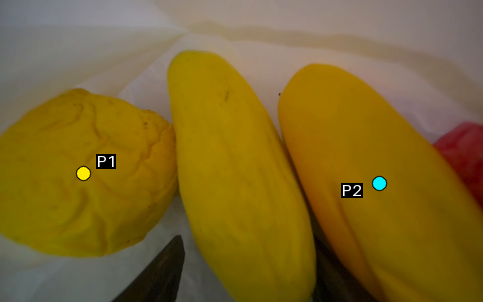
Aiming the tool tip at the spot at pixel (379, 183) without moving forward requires 2.1 inches to the right and 1.9 inches up.
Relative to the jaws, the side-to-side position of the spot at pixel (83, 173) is 2.3 inches to the left.
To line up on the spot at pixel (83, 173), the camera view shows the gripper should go up.
